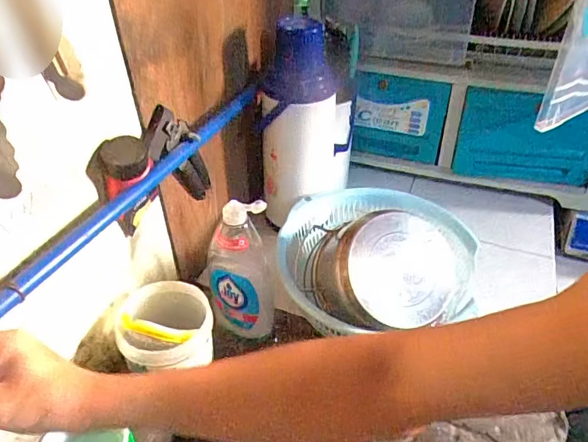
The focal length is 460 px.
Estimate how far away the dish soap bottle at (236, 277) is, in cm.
64.7
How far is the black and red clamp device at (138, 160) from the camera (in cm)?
63.1
